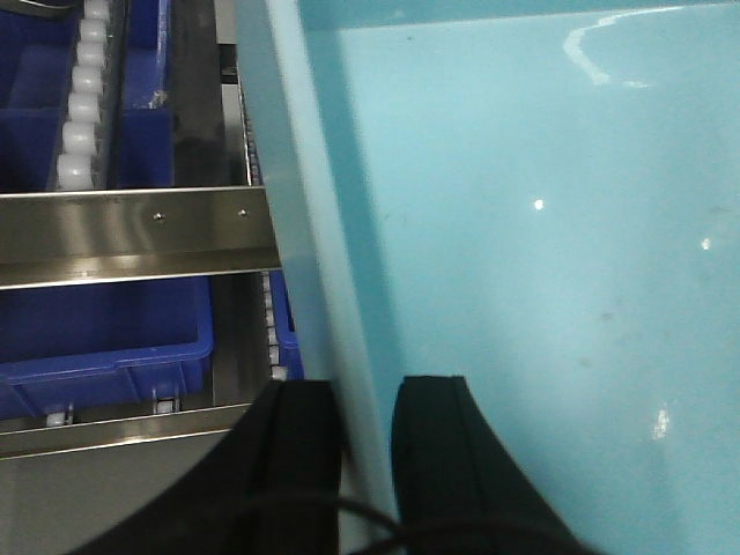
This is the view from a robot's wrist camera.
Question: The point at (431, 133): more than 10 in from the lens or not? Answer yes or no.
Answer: no

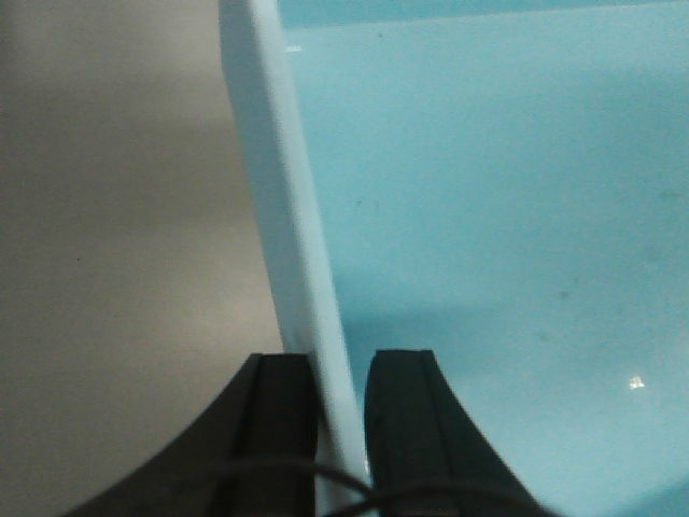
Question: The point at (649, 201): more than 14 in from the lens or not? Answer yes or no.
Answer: no

